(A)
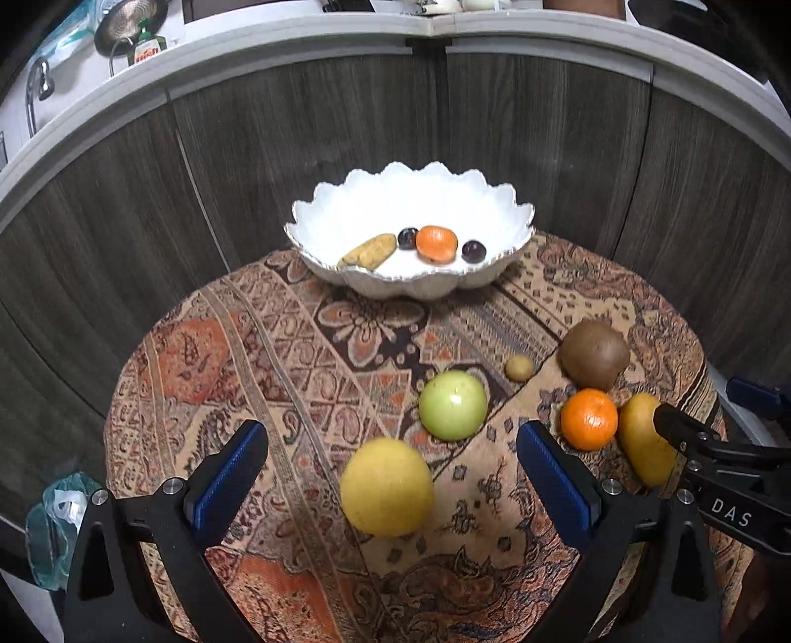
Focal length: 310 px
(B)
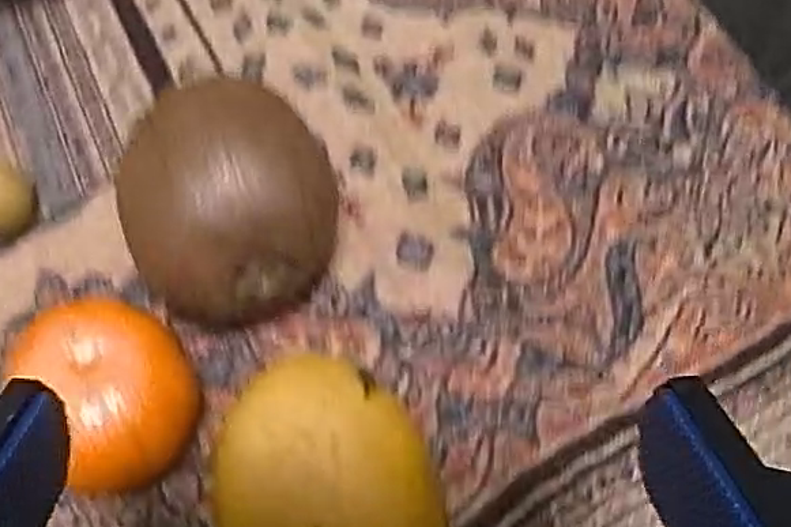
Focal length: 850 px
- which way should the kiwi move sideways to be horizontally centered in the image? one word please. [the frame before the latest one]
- left
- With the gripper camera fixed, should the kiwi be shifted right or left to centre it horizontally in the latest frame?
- right
